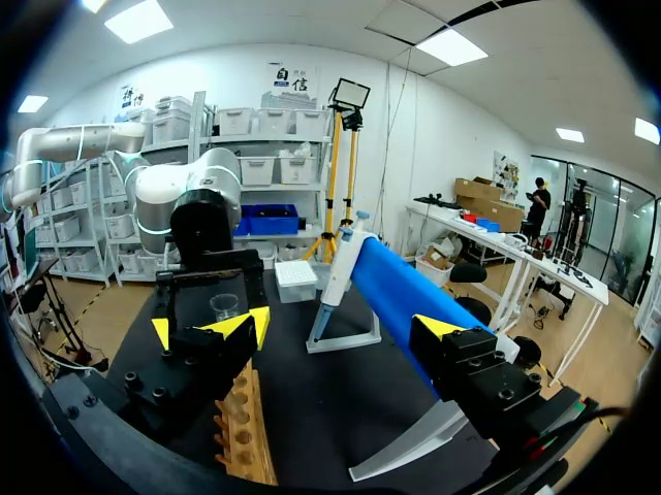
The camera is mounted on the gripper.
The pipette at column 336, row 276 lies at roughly thirty centimetres from the camera.
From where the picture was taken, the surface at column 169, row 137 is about one hundred twenty-nine centimetres away.
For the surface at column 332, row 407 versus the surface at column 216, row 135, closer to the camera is the surface at column 332, row 407.
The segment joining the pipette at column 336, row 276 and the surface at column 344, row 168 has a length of two hundred twenty centimetres.
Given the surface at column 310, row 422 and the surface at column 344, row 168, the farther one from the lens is the surface at column 344, row 168.
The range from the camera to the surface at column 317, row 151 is two hundred twelve centimetres.
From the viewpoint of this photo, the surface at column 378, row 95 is two hundred eighteen centimetres away.
